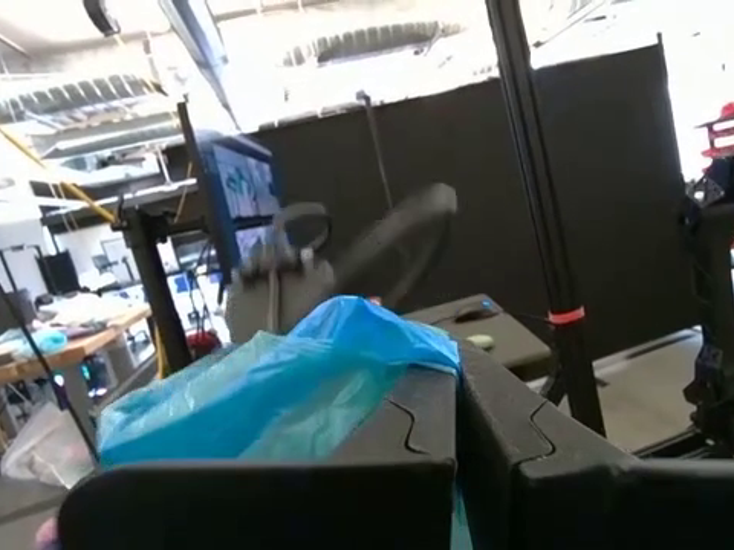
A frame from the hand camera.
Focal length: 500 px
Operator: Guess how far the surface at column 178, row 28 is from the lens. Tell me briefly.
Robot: Maybe 2.59 m.
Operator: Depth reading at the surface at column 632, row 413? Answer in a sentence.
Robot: It's about 2.27 m away.
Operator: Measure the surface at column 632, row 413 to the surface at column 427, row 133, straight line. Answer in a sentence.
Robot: They're about 1.69 m apart.
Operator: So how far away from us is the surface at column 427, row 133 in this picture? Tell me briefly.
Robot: 2.43 m from the camera.
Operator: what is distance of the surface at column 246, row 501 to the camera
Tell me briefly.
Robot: Maybe 0.04 m.
